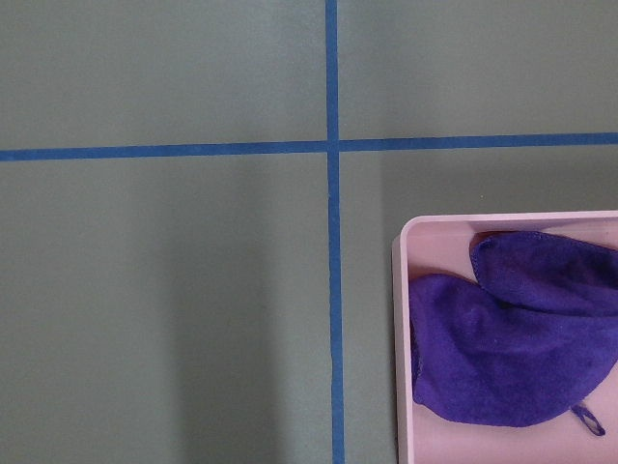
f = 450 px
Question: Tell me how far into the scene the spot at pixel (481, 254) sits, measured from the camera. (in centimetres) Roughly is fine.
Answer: around 37 cm

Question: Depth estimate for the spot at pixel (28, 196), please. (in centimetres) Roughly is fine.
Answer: around 40 cm

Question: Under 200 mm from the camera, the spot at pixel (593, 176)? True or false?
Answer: false

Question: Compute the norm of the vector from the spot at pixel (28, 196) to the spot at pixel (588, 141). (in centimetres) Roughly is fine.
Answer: around 49 cm

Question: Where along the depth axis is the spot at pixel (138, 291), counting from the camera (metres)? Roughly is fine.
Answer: around 0.39 m

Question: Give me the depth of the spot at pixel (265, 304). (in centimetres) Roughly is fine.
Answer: around 39 cm

